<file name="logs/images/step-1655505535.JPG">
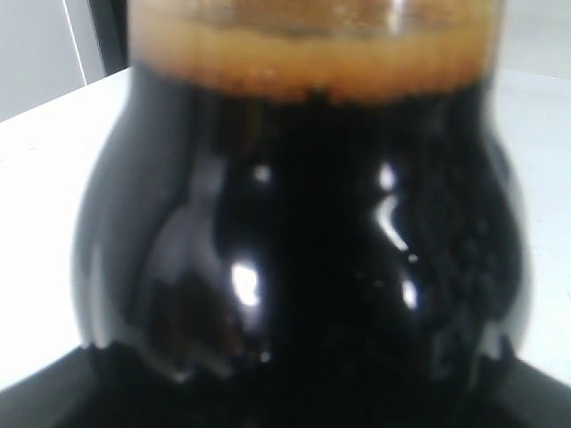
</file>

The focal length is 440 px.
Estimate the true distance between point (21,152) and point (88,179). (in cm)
7.8 centimeters
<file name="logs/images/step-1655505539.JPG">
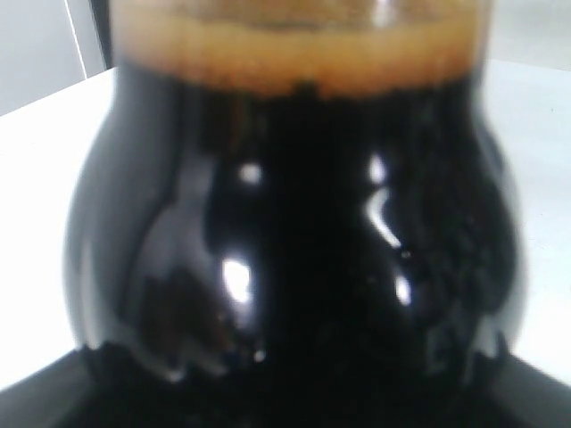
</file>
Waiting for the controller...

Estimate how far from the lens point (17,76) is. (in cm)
45.6 centimeters
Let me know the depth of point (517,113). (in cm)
45.0 centimeters
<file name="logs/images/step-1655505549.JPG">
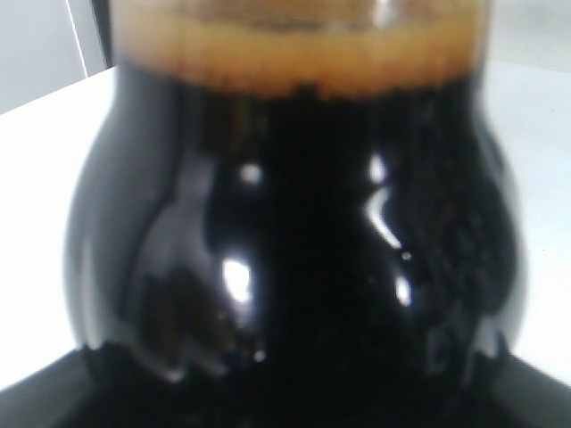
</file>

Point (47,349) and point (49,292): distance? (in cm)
4.0 centimeters
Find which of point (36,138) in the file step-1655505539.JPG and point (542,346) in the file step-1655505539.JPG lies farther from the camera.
point (36,138) in the file step-1655505539.JPG
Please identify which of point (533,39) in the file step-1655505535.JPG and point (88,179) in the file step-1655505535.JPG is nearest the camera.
point (88,179) in the file step-1655505535.JPG
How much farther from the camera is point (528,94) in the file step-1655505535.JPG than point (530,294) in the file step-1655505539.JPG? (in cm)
24.6 centimeters
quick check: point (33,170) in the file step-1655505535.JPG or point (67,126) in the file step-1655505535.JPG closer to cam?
point (33,170) in the file step-1655505535.JPG
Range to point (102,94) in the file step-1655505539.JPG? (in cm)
44.9 centimeters
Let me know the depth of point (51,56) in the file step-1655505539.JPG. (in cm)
46.8 centimeters
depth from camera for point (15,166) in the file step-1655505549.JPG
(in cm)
35.0 centimeters
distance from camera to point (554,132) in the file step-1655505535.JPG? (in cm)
43.1 centimeters
